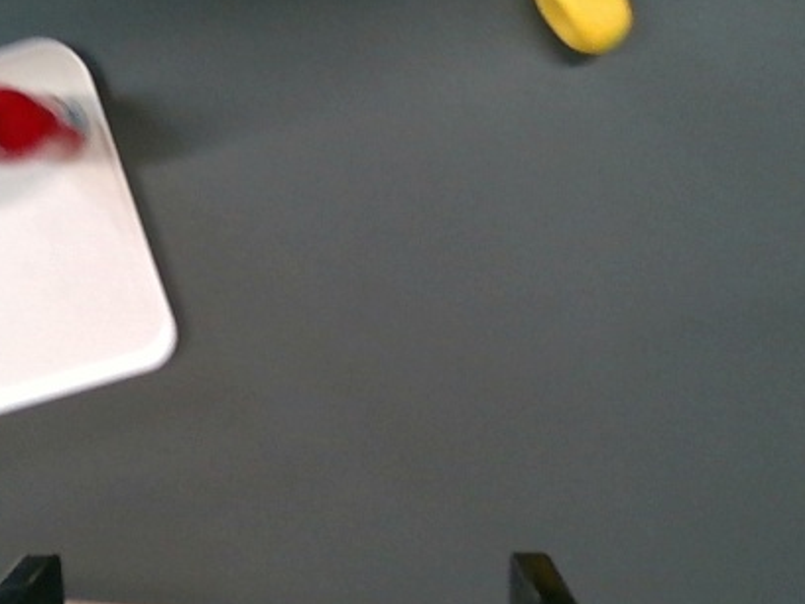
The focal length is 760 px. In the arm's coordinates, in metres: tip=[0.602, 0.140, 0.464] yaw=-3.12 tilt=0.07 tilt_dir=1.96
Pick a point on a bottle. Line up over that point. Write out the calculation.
Bottle: pixel (4, 122)
Spot straight below the gripper: (301, 269)
Error right in the image ≈ -0.173 m
Error up in the image ≈ 0.108 m
Image right, in the arm's axes = (cos(yaw), sin(yaw)) = (cos(-3.12), sin(-3.12)) = (-1.000, -0.022)
Image up, in the arm's axes = (-sin(yaw), cos(yaw)) = (0.022, -1.000)
Move = error right × image right + error up × image up = -0.173 × (-1.000, -0.022) + 0.108 × (0.022, -1.000) = (0.175, -0.104) m
Target = tip + move = (0.602, 0.140) + (0.175, -0.104) = (0.777, 0.036) m
Distance to move = √(0.175² + (-0.104)²) = 0.204 m
Already lined up (within 0.02 m)? 0.204 ≥ 0.02, so no
